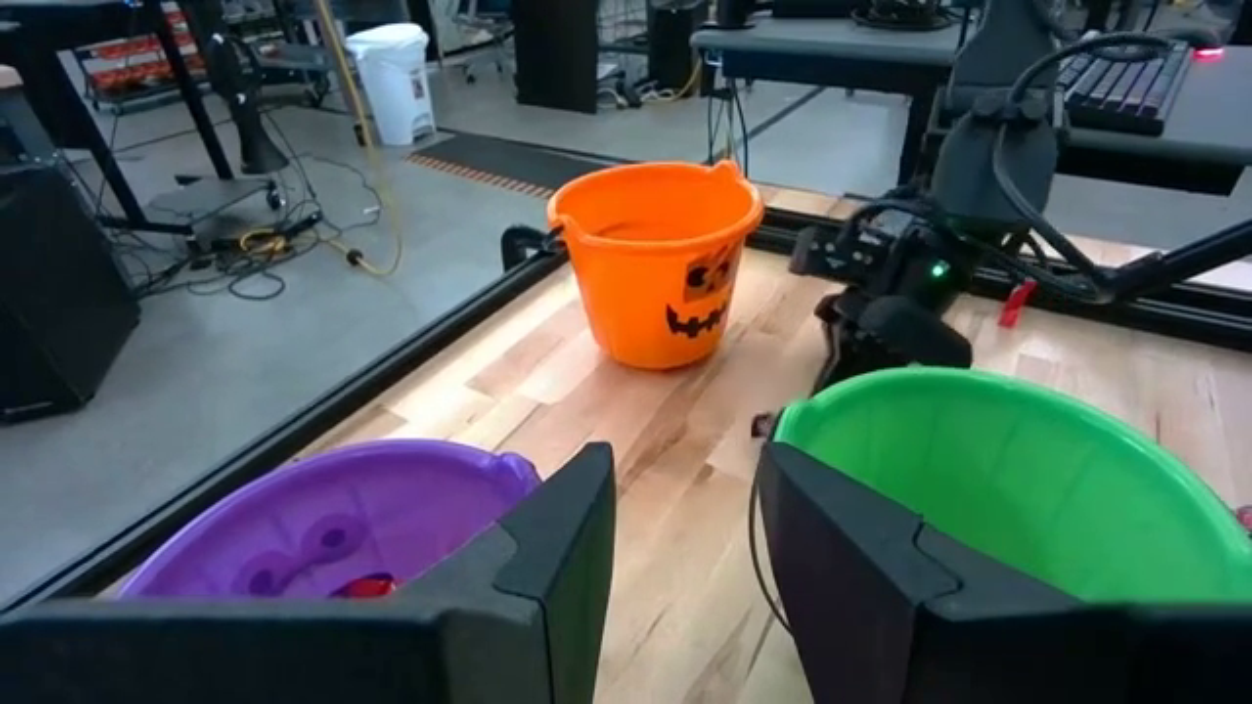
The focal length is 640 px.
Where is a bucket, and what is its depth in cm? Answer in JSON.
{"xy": [654, 221], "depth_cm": 57.5}
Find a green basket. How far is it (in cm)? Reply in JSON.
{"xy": [1024, 472], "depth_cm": 31.5}
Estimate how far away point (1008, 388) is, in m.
0.299
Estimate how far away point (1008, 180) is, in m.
0.332
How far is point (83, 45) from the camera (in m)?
2.372
